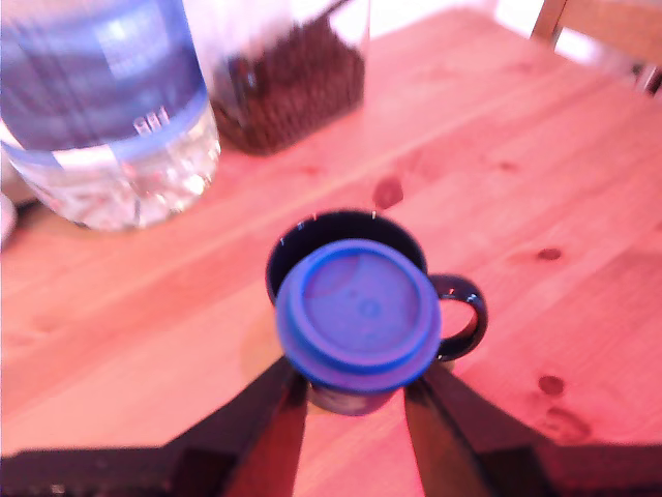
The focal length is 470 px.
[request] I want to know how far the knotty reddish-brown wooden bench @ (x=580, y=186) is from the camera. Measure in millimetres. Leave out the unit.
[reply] 392
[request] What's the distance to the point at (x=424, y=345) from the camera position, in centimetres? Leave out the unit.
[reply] 9.0
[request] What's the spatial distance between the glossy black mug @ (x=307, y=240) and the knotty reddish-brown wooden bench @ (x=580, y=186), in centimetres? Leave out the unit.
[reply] 26.2
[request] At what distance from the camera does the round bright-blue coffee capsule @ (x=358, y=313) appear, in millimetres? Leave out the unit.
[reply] 92
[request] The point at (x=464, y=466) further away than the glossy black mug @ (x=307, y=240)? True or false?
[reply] false
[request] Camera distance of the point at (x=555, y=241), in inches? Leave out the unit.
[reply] 14.0
